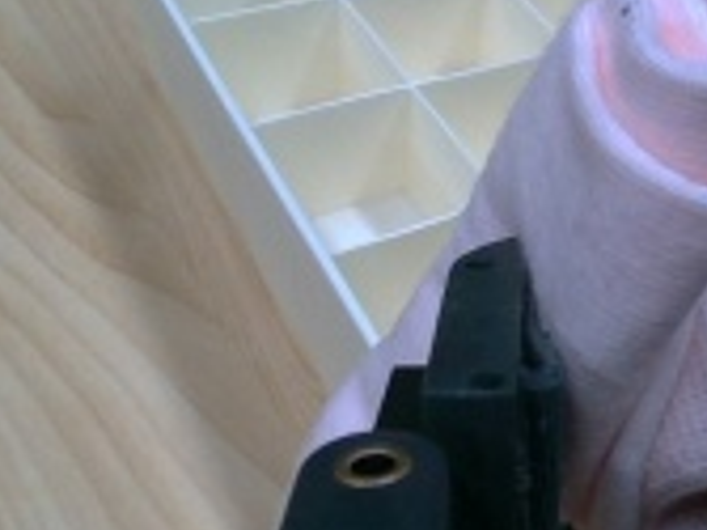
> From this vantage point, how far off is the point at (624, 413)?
3.3in.
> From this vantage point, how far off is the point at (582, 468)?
3.5in.
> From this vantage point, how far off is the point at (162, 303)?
12.2in.
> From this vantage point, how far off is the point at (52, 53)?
15.5in.
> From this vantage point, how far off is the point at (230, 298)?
12.2in.
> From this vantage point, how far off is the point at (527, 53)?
13.9in.
